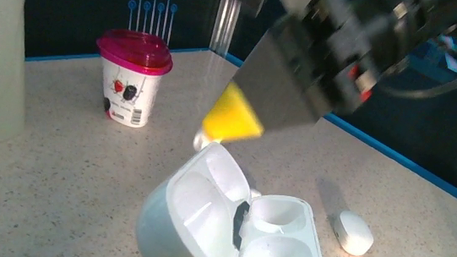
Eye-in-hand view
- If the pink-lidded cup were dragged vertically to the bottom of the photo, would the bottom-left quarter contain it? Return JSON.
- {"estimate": "yes"}
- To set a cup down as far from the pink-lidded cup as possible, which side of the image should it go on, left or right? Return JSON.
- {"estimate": "right"}
